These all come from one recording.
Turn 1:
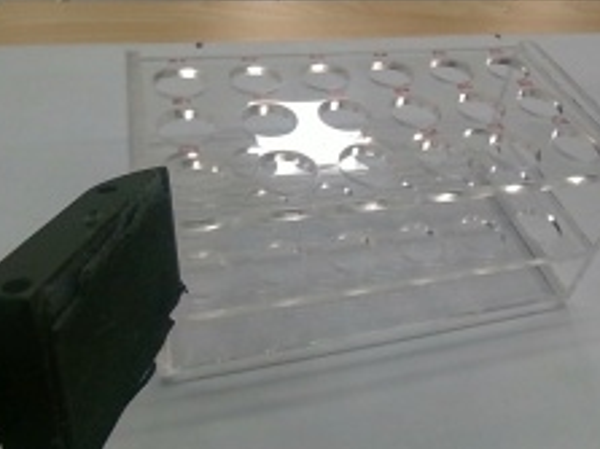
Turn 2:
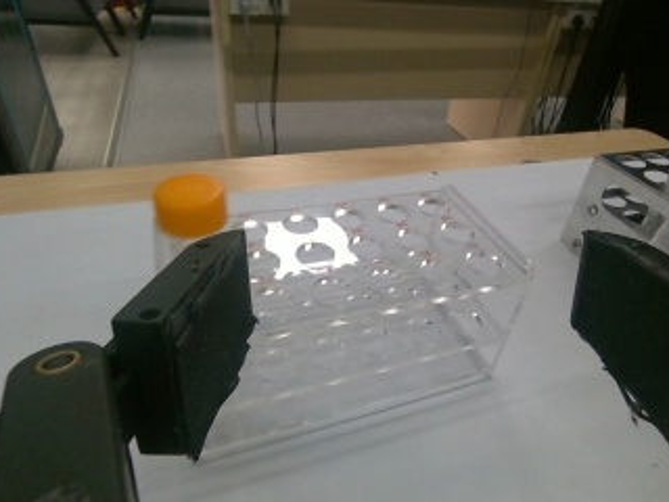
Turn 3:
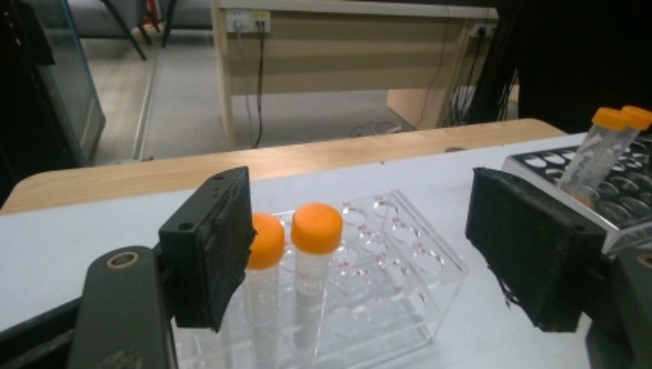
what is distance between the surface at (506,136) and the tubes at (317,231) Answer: Around 0.530 m
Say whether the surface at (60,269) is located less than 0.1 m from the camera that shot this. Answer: No
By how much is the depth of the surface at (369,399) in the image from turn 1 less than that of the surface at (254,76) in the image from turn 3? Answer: 1.243 m
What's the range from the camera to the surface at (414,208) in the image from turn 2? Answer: Around 0.233 m
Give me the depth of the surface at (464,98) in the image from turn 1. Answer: Around 0.196 m
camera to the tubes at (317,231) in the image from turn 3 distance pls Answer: Around 0.131 m
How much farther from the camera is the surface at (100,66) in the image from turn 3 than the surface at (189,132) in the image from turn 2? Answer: 0.556 m
